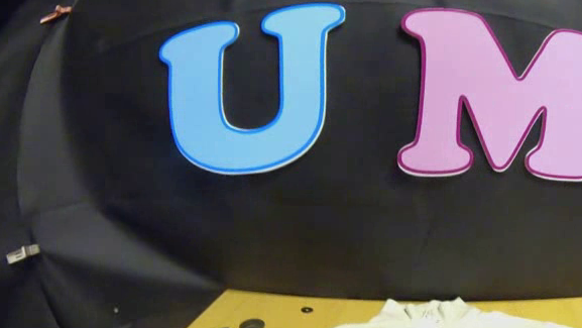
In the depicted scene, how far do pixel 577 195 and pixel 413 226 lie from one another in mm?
309

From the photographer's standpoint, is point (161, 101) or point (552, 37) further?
point (161, 101)

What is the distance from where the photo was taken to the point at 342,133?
0.51 m

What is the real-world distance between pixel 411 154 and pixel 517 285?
0.39 m

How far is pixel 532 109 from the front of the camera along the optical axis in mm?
391

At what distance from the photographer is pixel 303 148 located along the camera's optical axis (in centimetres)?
52.7

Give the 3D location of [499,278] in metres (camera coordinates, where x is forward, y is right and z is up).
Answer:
(0.490, 0.399, -0.244)

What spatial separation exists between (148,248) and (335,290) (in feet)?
1.60

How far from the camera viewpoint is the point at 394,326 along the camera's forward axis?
516 mm

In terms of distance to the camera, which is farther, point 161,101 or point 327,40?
point 161,101

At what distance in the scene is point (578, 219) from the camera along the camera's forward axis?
15.62 inches

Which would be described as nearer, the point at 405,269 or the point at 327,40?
the point at 327,40

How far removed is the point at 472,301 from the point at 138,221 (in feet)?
2.62

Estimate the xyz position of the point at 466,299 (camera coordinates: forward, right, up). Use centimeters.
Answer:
(53.6, 35.3, -31.4)

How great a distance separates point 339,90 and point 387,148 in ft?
0.43

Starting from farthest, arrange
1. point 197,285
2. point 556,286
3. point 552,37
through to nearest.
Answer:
point 197,285
point 556,286
point 552,37

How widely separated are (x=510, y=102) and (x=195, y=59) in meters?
0.54

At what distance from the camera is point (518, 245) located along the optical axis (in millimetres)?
457

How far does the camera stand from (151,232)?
723mm

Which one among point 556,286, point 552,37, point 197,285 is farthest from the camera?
point 197,285

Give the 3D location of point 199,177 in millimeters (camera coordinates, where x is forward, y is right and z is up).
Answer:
(619, -181, -20)

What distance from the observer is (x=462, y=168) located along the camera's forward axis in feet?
1.48

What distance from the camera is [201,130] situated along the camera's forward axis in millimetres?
576
